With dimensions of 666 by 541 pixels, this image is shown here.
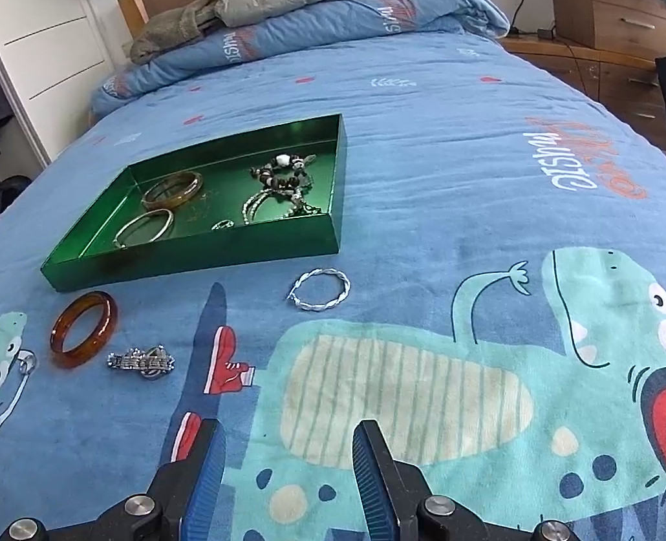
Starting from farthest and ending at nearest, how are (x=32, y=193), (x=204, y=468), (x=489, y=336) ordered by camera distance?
(x=32, y=193)
(x=489, y=336)
(x=204, y=468)

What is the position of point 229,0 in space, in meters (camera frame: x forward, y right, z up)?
(1.136, -0.324, 0.966)

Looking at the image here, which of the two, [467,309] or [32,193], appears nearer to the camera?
[467,309]

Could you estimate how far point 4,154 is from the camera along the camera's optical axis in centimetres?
129.1

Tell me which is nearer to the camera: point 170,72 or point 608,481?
point 608,481

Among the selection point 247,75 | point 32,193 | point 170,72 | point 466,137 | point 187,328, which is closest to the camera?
point 187,328

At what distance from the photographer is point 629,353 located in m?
0.183

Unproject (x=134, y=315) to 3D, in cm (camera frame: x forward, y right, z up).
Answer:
(28.9, -15.8, -3.3)

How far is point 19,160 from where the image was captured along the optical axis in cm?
132.8

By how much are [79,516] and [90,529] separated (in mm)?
178

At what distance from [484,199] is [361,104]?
0.346 m

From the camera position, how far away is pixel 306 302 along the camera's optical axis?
0.263m

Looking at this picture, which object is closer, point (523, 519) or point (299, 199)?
point (523, 519)

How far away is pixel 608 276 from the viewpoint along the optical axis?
227 mm

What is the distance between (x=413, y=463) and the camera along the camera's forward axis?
0.557ft

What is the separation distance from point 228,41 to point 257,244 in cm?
125.0

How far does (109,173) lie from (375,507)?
71.2 cm

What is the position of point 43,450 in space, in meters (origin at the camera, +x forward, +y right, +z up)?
(0.208, -0.206, -0.124)

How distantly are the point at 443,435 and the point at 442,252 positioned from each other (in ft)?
0.447

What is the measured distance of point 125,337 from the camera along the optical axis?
10.76 inches

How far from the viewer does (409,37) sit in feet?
3.636

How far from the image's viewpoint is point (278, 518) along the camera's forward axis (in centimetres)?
16.1

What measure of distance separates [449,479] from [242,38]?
143.1cm
